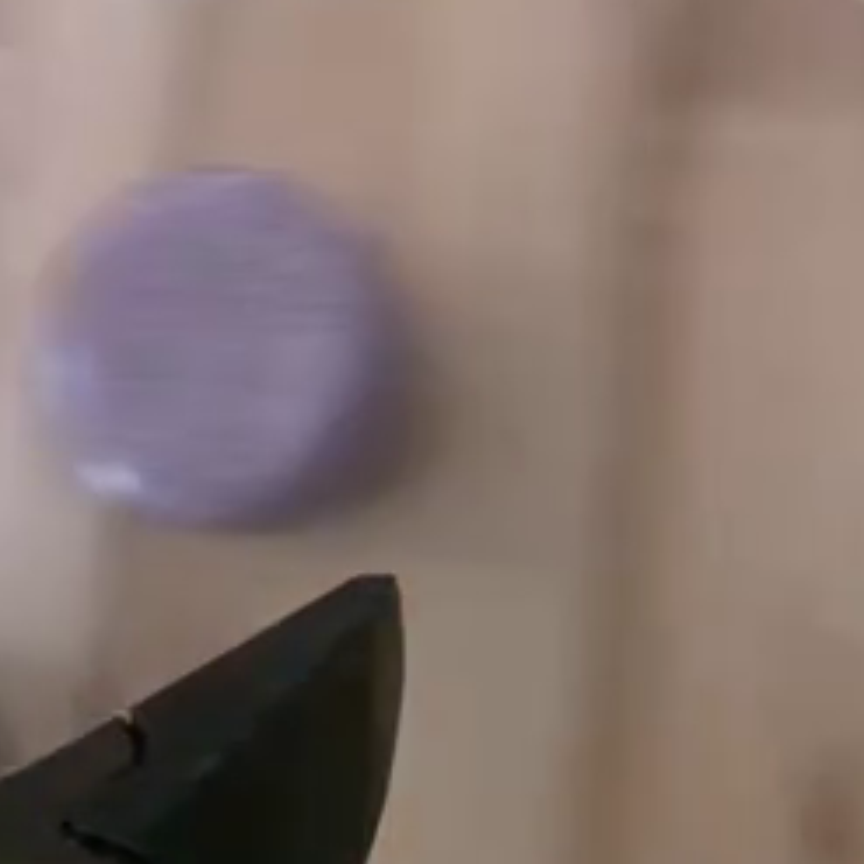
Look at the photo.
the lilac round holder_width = 0.058 metres.
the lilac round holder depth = 0.182 metres.
